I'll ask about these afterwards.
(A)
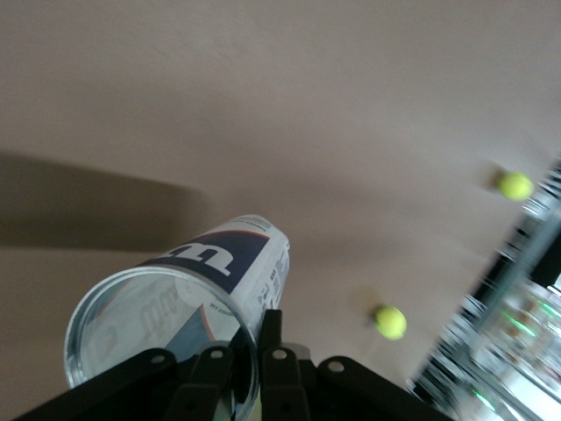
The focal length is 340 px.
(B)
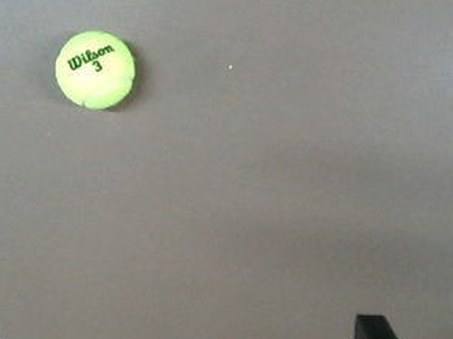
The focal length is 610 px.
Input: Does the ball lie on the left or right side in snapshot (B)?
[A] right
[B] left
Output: B
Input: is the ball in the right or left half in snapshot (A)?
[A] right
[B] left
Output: A
